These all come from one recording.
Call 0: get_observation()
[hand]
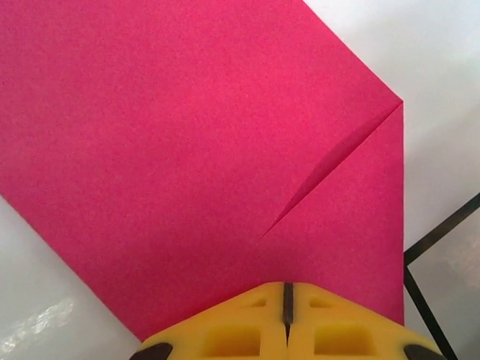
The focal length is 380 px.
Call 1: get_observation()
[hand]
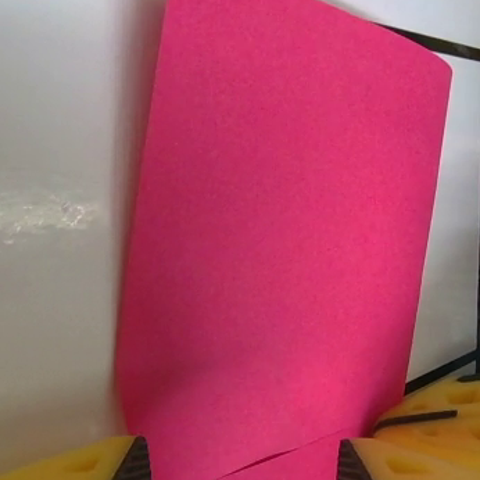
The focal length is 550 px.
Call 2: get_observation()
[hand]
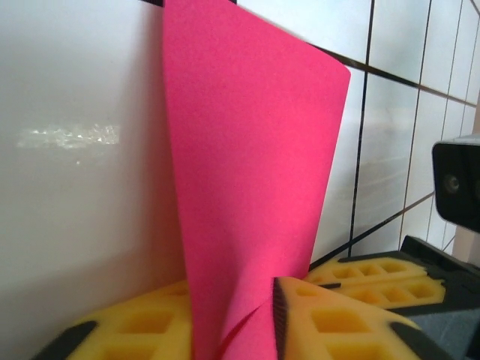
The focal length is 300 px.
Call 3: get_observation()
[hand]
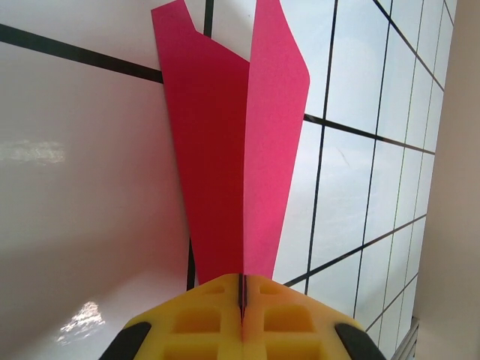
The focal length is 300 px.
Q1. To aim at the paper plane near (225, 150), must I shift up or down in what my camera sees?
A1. up

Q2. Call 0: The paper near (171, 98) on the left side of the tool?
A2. yes

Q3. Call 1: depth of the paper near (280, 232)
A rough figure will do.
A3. 12 cm

